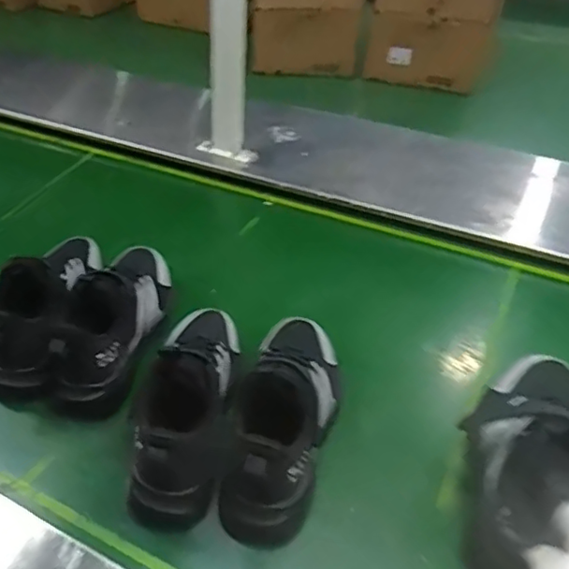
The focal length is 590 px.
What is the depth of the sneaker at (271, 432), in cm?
53.2
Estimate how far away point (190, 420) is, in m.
0.51
